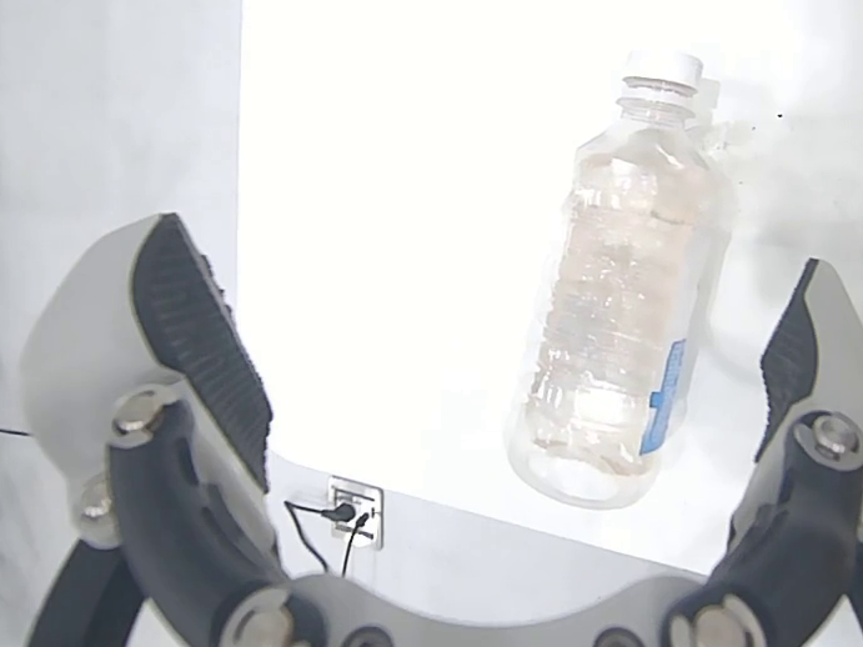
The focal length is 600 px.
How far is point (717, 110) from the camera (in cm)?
26.0
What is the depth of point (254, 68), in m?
0.35
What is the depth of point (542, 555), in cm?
95.0
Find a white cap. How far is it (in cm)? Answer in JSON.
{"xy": [667, 66], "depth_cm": 22.5}
